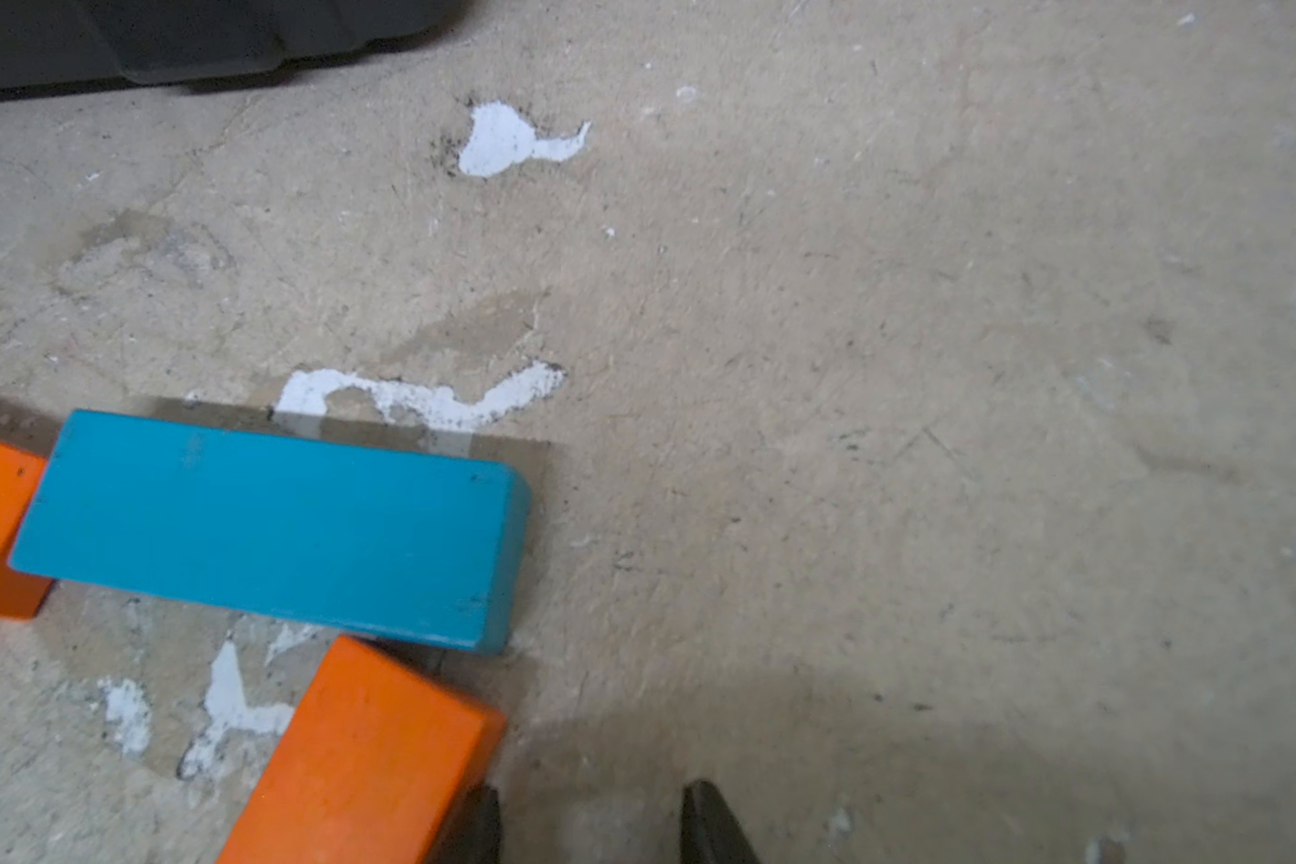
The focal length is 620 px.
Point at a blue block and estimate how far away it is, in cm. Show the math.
Pixel: (372, 541)
Edge pixels: (257, 612), (284, 437)
Apparent span = √((284 - 257)² + (612 - 437)²) = 177 px
Physical span ≈ 2.9 cm
Distance from the camera = focal length × physical span / apparent span = 620 × 2.9 / 177 = 10.2 cm
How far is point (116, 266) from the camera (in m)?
0.148
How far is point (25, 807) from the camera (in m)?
0.111
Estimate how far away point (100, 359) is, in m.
0.140
